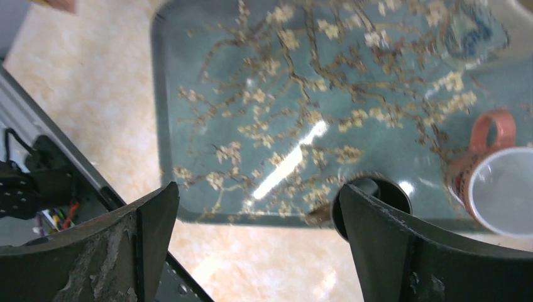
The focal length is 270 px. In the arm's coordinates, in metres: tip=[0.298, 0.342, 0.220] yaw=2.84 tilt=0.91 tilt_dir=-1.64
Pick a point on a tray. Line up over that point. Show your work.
Tray: at (306, 103)
Going straight down, the gripper lands at: (307, 170)
Error right in the image ~ 0.000 m
Error up in the image ~ 0.081 m
Image right, in the arm's axes = (cos(yaw), sin(yaw)) = (cos(2.84), sin(2.84)) = (-0.955, 0.297)
Image up, in the arm's axes = (-sin(yaw), cos(yaw)) = (-0.297, -0.955)
Move = error right * image right + error up * image up = 0.000 * (-0.955, 0.297) + 0.081 * (-0.297, -0.955) = (-0.024, -0.077) m
Target = tip + move = (0.298, 0.342) + (-0.024, -0.077) = (0.274, 0.265) m
Length of the move = sqrt((-0.024)**2 + (-0.077)**2) = 0.081 m
Lined up before moving (within 0.02 m)? 0.081 >= 0.02, so no
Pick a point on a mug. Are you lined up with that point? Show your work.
Mug: at (489, 175)
Going straight down, the gripper lands at: (307, 170)
Error right in the image ~ 0.189 m
Error up in the image ~ -0.002 m
Image right, in the arm's axes = (cos(yaw), sin(yaw)) = (cos(2.84), sin(2.84)) = (-0.955, 0.297)
Image up, in the arm's axes = (-sin(yaw), cos(yaw)) = (-0.297, -0.955)
Move = error right * image right + error up * image up = 0.189 * (-0.955, 0.297) + (-0.002) * (-0.297, -0.955) = (-0.180, 0.058) m
Target = tip + move = (0.298, 0.342) + (-0.180, 0.058) = (0.118, 0.400) m
Length of the move = sqrt((-0.180)**2 + 0.058**2) = 0.189 m
Lined up (within 0.02 m)? 0.189 >= 0.02, so no
